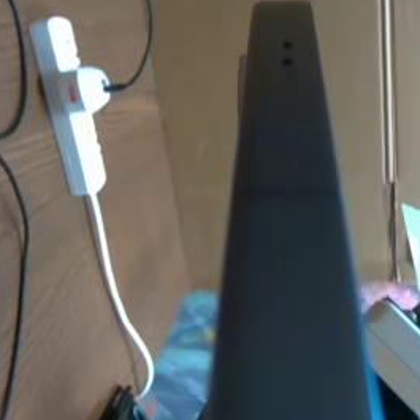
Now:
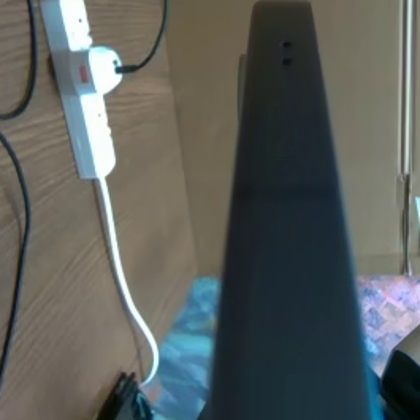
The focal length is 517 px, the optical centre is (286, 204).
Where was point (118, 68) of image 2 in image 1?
[106, 87]
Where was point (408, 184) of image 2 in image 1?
[393, 191]
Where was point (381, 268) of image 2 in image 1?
[371, 275]
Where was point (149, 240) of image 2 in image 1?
[141, 254]
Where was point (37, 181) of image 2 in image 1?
[30, 199]
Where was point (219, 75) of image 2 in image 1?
[205, 91]
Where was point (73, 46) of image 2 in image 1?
[62, 67]
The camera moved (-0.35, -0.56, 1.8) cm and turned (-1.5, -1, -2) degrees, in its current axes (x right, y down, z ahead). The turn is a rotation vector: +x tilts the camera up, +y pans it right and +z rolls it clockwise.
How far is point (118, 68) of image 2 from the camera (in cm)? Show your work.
Same point in image 1: (106, 87)
Lens distortion: small
With the camera's turn undone = (106, 87) rotated by (1.5, 1, 2) degrees = (119, 67)
Disparity in x = 119 − 118 = 1 px, too small to triangulate
Depth ≈ 59.7 cm
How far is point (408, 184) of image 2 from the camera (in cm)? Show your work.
Same point in image 1: (393, 191)
Lens distortion: small
With the camera's turn undone = (393, 191) rotated by (1.5, 1, 2) degrees = (403, 181)
Disparity in x = 403 − 408 = -5 px, too small to triangulate
Depth ≈ 98.9 cm
